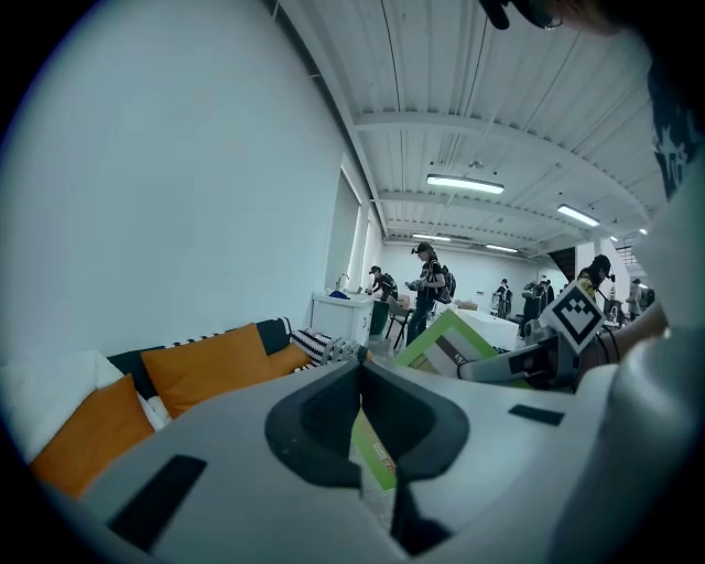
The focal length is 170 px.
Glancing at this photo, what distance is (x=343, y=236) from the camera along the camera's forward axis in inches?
99.64

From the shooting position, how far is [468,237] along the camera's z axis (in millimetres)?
4015

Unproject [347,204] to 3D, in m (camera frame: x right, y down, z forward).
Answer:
(-0.089, -1.228, 2.520)

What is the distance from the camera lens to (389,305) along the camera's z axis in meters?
2.50

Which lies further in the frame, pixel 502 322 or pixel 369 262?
pixel 369 262

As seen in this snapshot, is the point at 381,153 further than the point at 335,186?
Yes

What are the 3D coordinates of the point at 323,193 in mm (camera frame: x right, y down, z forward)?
(-284, -839, 1469)

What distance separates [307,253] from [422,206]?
124.13 inches

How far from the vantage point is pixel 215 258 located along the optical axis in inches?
24.74

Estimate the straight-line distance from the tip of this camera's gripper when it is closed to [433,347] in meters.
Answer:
0.16

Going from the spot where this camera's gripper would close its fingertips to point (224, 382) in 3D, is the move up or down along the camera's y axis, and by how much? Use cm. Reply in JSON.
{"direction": "down", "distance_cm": 33.5}

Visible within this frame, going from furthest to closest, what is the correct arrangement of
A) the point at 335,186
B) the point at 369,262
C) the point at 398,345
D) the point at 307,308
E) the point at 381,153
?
1. the point at 369,262
2. the point at 398,345
3. the point at 381,153
4. the point at 335,186
5. the point at 307,308

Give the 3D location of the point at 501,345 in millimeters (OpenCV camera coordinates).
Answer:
(2472, 1074, 2121)

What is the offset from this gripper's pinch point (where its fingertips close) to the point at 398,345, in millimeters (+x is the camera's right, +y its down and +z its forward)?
(703, 965, 2369)

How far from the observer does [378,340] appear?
8.505 feet

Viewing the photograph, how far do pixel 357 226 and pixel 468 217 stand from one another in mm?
2735

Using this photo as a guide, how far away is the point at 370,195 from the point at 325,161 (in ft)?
6.42

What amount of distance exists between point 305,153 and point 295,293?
112.9cm

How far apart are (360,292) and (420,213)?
9.109ft

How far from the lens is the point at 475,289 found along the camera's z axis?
13.923 ft

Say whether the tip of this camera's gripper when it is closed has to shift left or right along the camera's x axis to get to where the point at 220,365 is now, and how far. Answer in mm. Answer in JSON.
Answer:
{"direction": "left", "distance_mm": 526}

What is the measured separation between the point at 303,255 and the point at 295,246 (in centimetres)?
12.6

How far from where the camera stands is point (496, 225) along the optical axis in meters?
3.33

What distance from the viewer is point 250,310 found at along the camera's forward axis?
864mm

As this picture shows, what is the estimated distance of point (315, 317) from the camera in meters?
1.53

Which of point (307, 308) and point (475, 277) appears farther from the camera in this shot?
point (475, 277)

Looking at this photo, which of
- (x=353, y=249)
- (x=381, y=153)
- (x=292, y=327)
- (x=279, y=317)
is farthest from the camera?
(x=353, y=249)
